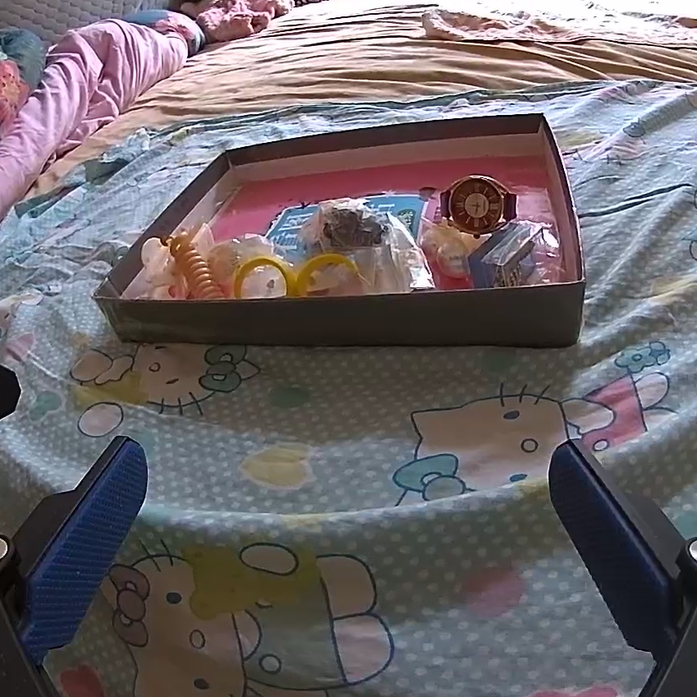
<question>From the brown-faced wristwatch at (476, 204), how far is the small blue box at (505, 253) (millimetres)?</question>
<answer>About 39 millimetres, straight-line.</answer>
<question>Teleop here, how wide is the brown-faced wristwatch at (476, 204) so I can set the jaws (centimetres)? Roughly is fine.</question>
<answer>I'd put it at 4 centimetres.</answer>
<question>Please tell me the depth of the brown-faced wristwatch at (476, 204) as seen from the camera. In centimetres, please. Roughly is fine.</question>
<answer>The depth is 28 centimetres.</answer>
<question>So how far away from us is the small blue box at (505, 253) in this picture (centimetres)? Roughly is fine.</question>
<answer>The camera is 25 centimetres from the small blue box at (505, 253).</answer>
